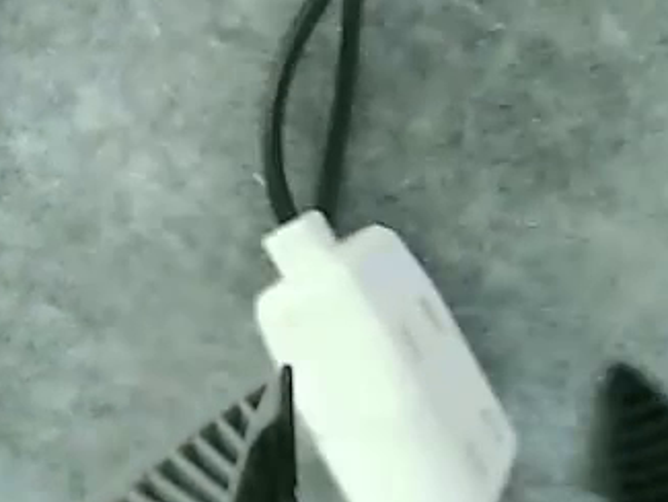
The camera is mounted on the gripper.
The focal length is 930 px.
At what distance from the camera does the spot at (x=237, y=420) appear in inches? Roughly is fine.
Measured from the camera, the spot at (x=237, y=420) is 4 inches away.
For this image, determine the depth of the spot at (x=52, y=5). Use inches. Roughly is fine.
The spot at (x=52, y=5) has a depth from the camera of 6 inches.
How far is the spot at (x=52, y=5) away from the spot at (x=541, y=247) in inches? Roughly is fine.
The direct distance between the spot at (x=52, y=5) and the spot at (x=541, y=247) works out to 4 inches.
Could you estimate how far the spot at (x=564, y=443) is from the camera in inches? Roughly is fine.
In this image, the depth of the spot at (x=564, y=443) is roughly 7 inches.
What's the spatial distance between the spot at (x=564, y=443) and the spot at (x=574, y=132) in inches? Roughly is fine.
The Euclidean distance from the spot at (x=564, y=443) to the spot at (x=574, y=132) measures 2 inches.
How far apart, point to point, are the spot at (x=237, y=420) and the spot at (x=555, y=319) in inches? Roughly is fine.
In the real scene, the spot at (x=237, y=420) and the spot at (x=555, y=319) are separated by 3 inches, point to point.
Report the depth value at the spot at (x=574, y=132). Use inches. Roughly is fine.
Seen from the camera, the spot at (x=574, y=132) lies at a depth of 7 inches.
